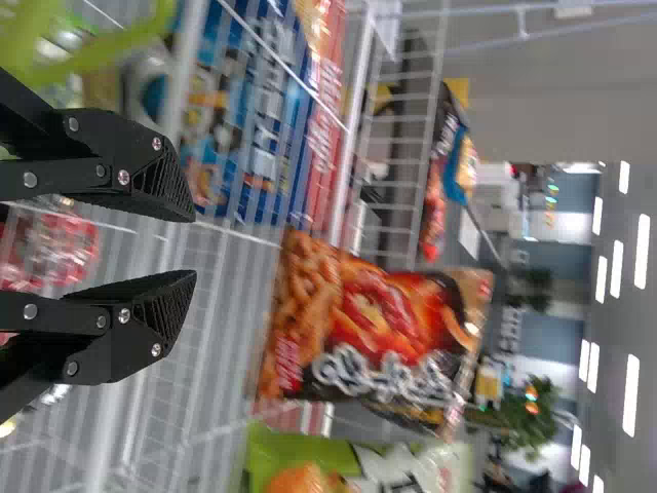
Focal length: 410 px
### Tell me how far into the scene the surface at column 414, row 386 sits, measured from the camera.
About 370mm

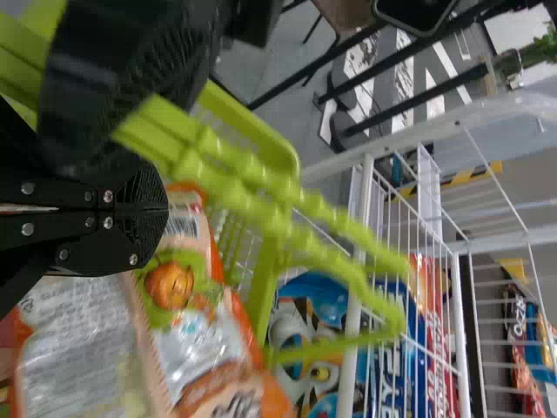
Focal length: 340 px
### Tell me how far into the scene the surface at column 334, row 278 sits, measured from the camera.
About 480mm

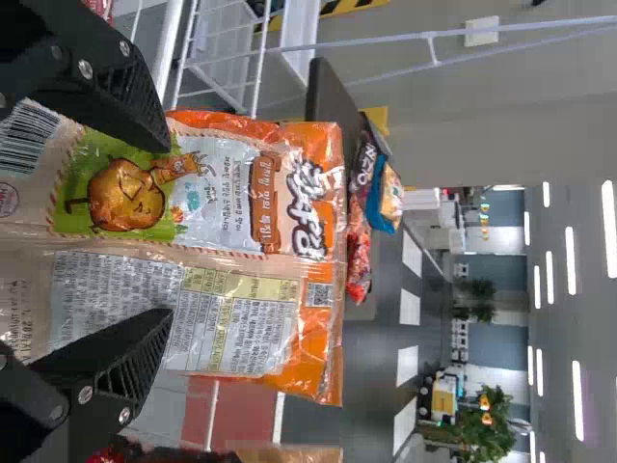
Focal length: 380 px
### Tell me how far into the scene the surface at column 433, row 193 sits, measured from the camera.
About 2378mm

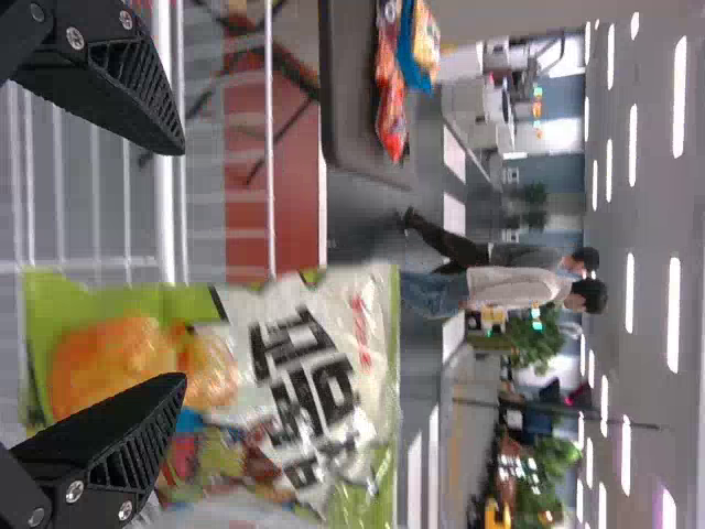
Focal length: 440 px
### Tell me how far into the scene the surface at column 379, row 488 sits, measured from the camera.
About 260mm

